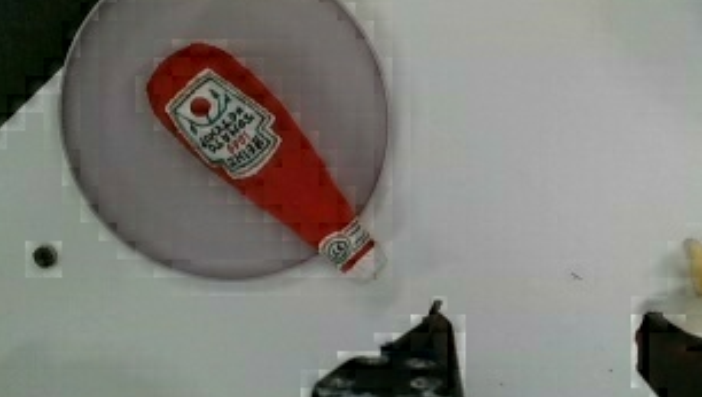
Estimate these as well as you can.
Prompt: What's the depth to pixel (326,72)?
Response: ~52.2cm

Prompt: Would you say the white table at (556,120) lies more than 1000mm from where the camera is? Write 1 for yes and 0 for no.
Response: 0

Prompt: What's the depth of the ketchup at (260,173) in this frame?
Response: ~49.4cm

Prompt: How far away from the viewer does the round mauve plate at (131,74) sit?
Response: ~50.9cm

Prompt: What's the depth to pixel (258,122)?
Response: ~49.1cm

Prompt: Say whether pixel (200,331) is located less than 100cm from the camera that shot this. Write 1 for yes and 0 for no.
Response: 1

